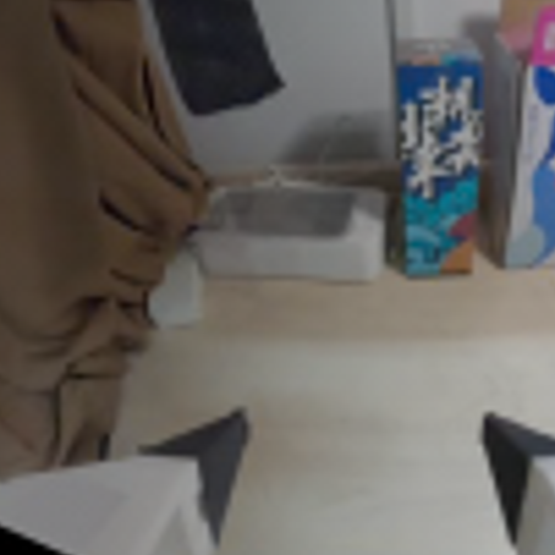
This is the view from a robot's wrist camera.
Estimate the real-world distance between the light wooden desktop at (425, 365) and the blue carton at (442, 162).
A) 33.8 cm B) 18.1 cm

B)

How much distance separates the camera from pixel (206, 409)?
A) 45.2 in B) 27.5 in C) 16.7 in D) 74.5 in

C)

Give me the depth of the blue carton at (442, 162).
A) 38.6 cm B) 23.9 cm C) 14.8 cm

A)

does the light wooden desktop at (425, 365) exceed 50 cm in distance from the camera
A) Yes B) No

B)

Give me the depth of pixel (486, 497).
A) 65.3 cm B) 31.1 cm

B)

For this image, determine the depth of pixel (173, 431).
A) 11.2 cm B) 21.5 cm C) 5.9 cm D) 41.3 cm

D)

